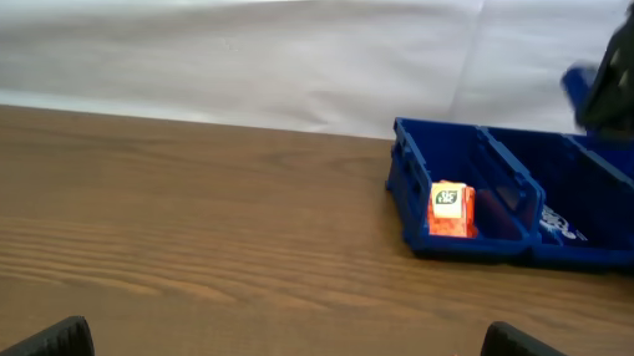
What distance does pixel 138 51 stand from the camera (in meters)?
0.547

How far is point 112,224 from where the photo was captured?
14.70 inches

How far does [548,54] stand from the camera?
0.558m

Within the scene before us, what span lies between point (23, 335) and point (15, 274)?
6.9cm

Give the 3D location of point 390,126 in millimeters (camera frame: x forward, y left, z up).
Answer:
(601, -105, 74)

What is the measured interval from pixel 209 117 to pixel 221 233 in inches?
10.41

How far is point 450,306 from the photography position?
1.113 ft

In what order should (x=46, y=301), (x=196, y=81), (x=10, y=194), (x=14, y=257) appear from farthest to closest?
1. (x=196, y=81)
2. (x=10, y=194)
3. (x=14, y=257)
4. (x=46, y=301)

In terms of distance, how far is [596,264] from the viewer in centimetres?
38.9

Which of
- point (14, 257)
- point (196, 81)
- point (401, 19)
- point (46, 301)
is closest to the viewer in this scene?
point (46, 301)

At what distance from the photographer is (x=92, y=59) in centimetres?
55.1

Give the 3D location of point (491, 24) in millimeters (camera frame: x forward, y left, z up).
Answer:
(537, -217, 193)

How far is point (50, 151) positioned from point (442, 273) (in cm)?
48.1

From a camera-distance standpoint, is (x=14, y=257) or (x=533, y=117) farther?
(x=533, y=117)

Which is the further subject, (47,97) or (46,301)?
(47,97)

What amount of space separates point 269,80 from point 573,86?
1.151ft

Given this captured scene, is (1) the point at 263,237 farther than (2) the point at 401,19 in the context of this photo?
No

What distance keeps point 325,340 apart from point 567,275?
0.818ft

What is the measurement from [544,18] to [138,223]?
539mm

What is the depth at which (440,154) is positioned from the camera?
1.601ft

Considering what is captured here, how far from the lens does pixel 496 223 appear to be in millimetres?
405

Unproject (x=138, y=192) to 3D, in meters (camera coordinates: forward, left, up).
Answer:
(0.427, 0.196, -0.016)

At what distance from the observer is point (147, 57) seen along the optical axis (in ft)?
1.806
